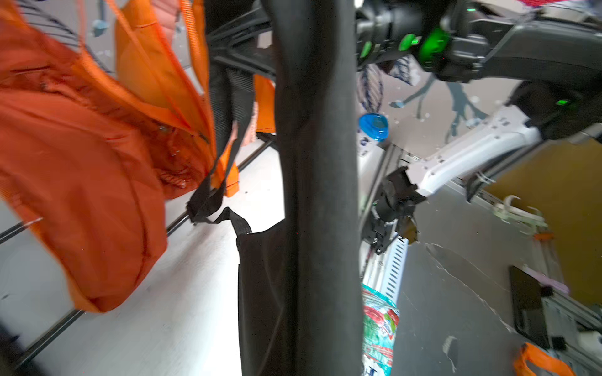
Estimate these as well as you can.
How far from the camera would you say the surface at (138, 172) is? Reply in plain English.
Depth: 28.1 cm.
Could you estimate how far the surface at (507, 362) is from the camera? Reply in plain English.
Estimated at 44.8 cm.
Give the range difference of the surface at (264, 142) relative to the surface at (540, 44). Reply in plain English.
40.0 cm behind.
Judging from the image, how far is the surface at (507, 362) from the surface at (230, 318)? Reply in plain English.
About 58.4 cm.
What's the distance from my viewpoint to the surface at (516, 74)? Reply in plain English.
Around 23.9 cm.
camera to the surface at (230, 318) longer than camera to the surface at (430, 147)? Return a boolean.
false
